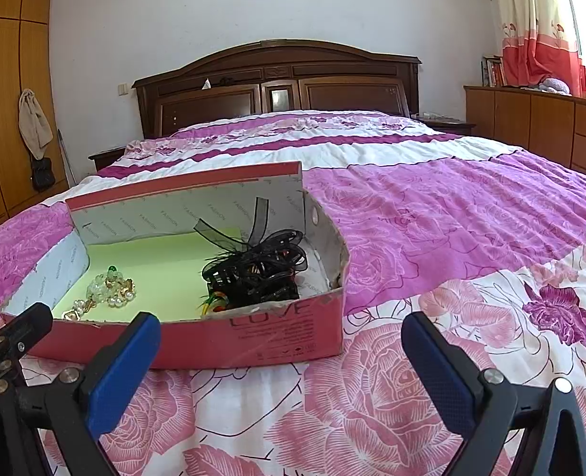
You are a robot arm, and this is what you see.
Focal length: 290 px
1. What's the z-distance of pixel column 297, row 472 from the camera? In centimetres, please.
~10.1 cm.
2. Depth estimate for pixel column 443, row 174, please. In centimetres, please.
~46.5 cm.
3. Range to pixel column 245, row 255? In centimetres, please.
~20.7 cm.
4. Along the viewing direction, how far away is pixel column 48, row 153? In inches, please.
~64.3 in.
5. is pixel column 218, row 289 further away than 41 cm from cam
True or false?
False.
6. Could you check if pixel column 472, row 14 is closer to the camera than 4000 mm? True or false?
True.
